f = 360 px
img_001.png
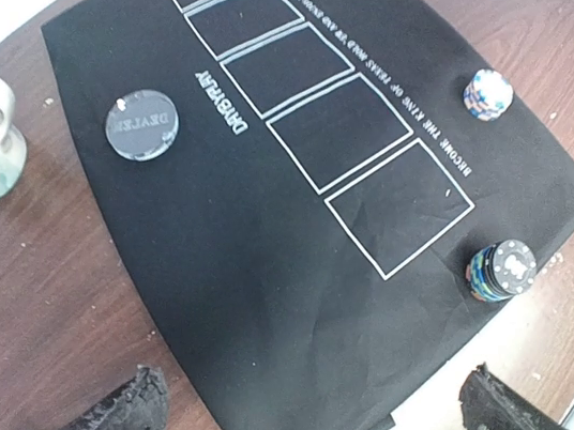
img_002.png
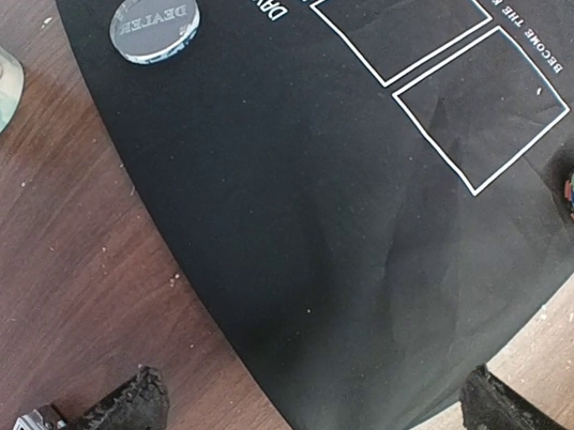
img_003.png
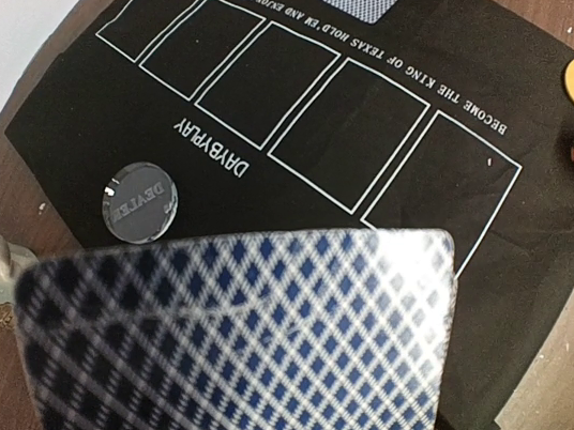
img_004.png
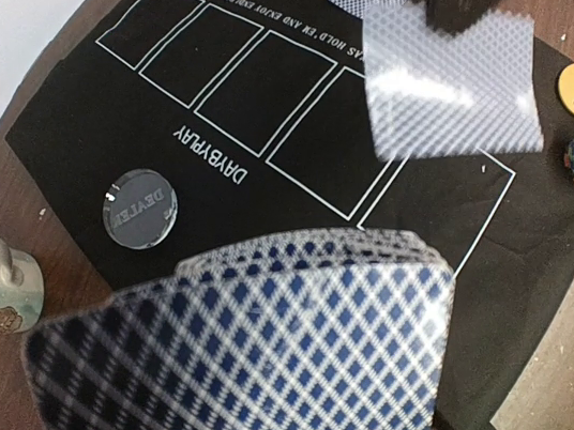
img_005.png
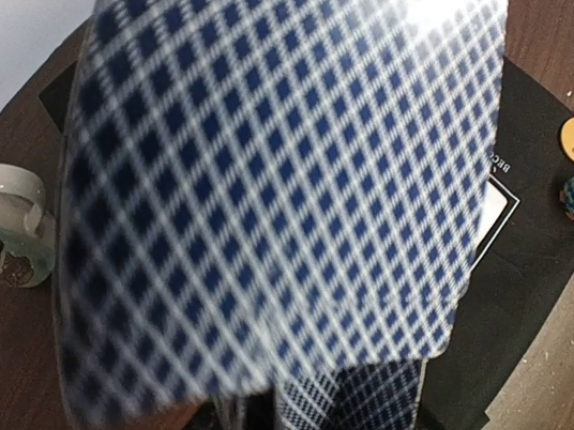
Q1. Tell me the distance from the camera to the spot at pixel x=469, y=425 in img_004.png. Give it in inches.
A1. 6.9 inches

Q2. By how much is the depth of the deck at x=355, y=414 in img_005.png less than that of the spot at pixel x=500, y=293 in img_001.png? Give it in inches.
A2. 5.4 inches

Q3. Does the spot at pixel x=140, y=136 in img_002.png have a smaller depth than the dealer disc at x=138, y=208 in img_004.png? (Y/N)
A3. Y

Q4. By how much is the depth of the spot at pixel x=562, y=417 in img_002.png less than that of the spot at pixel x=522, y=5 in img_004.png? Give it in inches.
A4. 3.5 inches

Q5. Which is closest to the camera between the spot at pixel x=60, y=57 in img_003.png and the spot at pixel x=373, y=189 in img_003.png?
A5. the spot at pixel x=373, y=189 in img_003.png

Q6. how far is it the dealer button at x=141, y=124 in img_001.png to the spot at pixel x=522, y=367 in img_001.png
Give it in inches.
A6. 13.9 inches

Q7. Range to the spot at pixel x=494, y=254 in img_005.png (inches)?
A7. 9.4 inches

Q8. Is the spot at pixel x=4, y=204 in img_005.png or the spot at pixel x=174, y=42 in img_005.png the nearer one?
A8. the spot at pixel x=174, y=42 in img_005.png

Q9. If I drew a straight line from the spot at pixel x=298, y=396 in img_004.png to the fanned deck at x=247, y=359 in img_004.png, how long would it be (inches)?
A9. 0.4 inches

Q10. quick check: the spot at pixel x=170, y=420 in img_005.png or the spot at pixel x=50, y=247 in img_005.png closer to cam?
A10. the spot at pixel x=170, y=420 in img_005.png

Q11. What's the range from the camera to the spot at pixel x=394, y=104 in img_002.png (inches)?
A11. 7.2 inches

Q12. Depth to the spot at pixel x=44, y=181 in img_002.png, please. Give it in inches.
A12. 8.2 inches

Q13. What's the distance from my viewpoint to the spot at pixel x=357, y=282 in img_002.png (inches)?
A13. 6.8 inches

